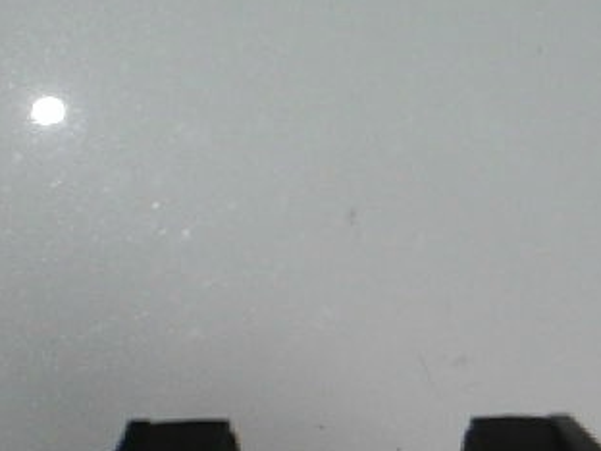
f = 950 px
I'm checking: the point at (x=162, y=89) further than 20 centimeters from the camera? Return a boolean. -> true
